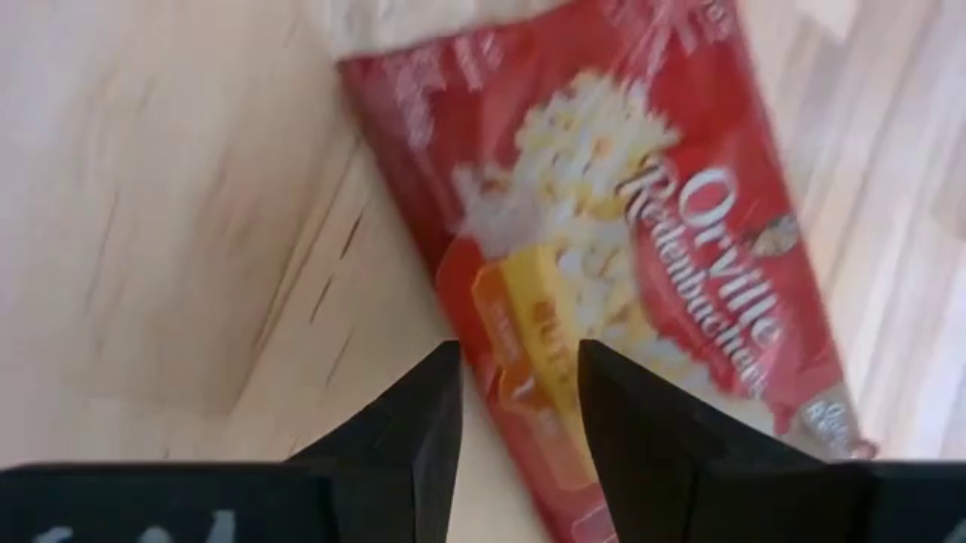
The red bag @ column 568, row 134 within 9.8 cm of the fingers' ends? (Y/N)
Y
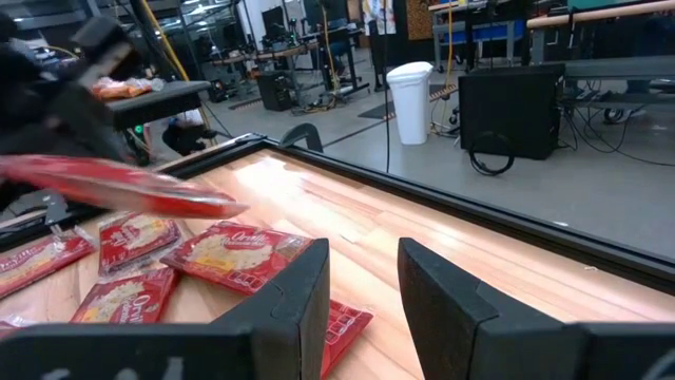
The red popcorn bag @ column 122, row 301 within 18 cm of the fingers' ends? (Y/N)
N
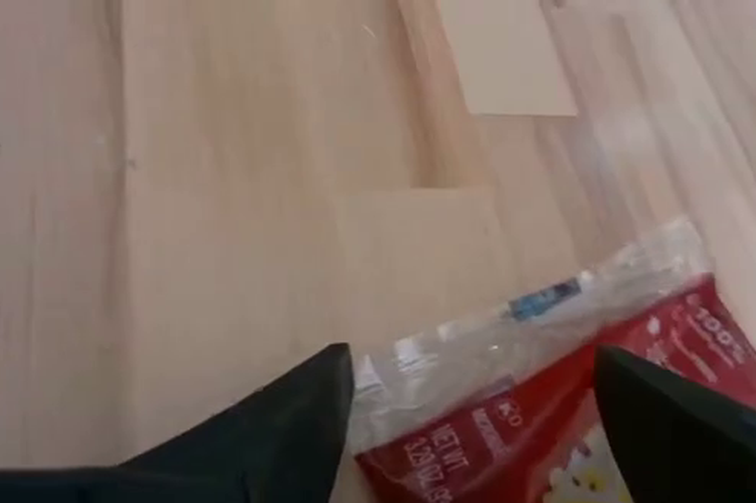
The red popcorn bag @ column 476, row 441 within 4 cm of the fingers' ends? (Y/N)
Y
